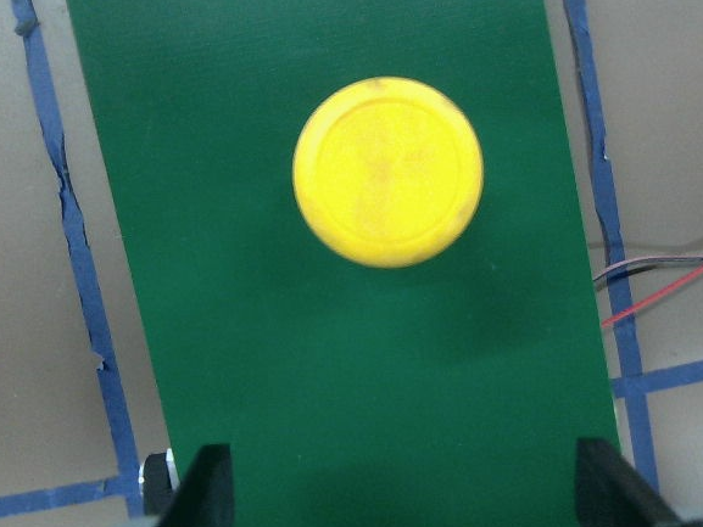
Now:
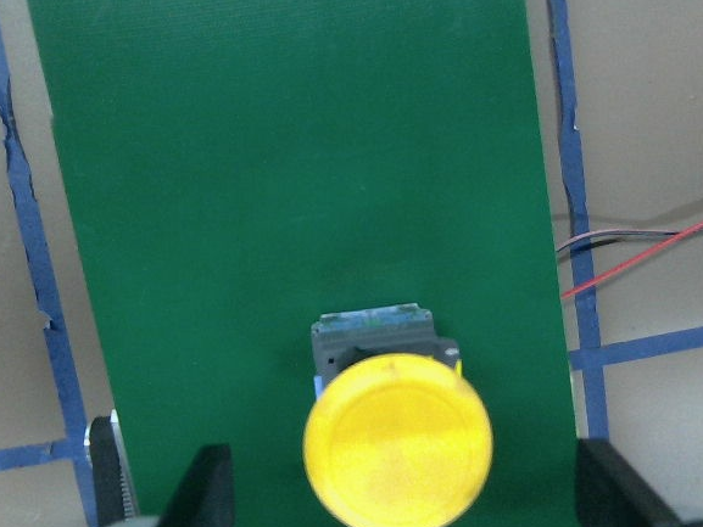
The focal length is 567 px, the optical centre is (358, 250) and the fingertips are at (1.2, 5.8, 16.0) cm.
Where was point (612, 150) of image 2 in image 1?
[643, 177]
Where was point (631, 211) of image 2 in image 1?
[667, 237]
